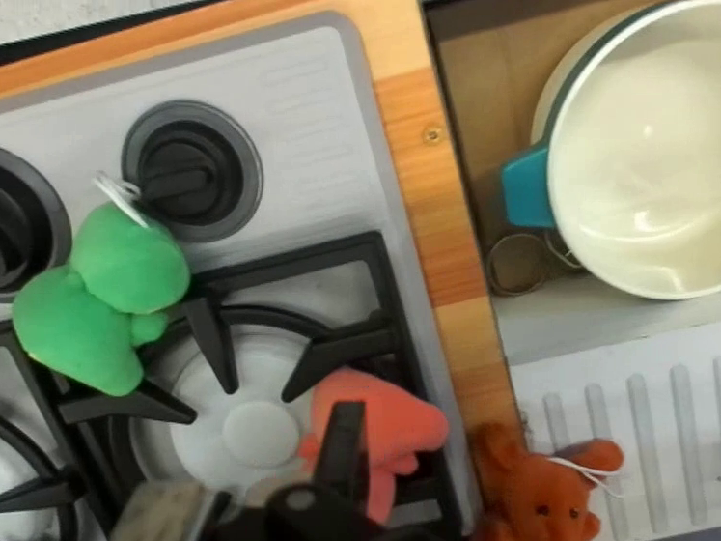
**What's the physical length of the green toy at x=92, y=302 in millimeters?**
59

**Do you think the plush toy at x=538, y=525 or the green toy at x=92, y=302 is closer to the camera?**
green toy

